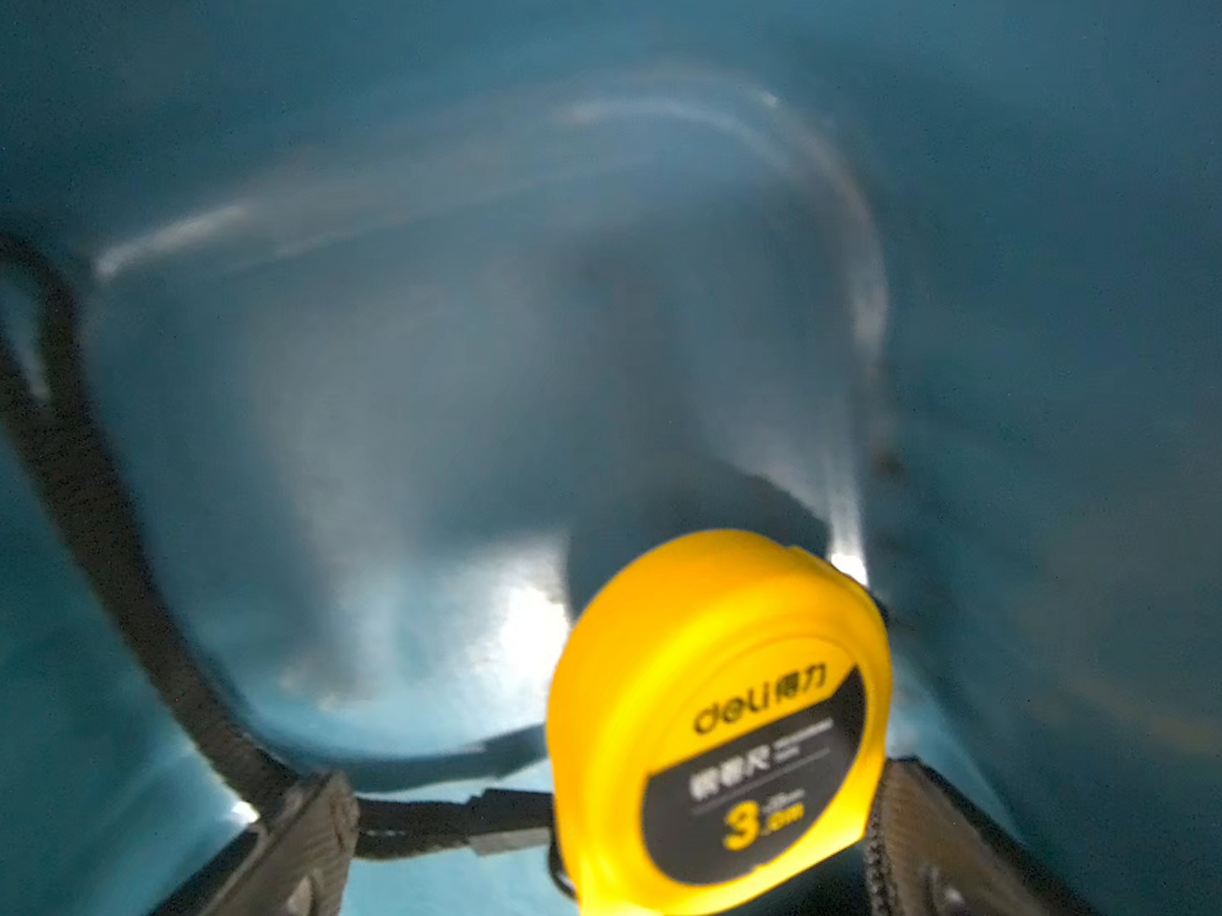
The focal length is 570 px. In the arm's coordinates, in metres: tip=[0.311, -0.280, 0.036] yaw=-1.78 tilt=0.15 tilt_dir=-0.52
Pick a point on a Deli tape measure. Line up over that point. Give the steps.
Deli tape measure: pixel (716, 726)
Where the gripper would land: (592, 789)
Offset right in the image ≈ 0.017 m
Offset up in the image ≈ 0.019 m
Image right, in the arm's axes = (cos(yaw), sin(yaw)) = (cos(-1.78), sin(-1.78)) = (-0.208, -0.978)
Image up, in the arm's axes = (-sin(yaw), cos(yaw)) = (0.978, -0.208)
Move = offset right * image right + offset up * image up = 0.017 * (-0.208, -0.978) + 0.019 * (0.978, -0.208) = (0.015, -0.021) m
New position = tip + move = (0.311, -0.280) + (0.015, -0.021) = (0.326, -0.301) m
Length of the move = sqrt(0.015^2 + (-0.021)^2) = 0.026 m
Lined up already (within 0.02 m)? 0.026 >= 0.02, so no
